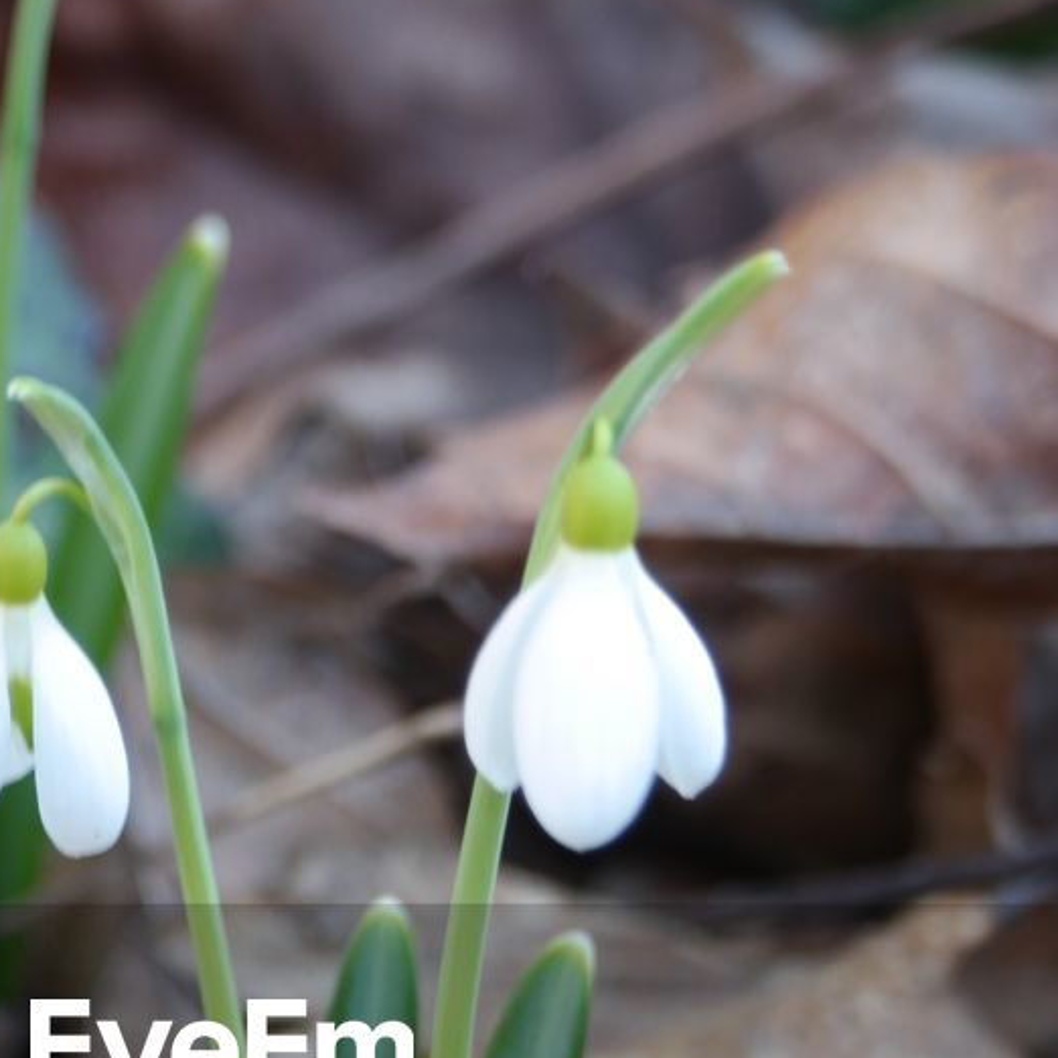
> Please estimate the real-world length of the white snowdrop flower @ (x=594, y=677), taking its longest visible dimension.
Roughly 0.8 inches.
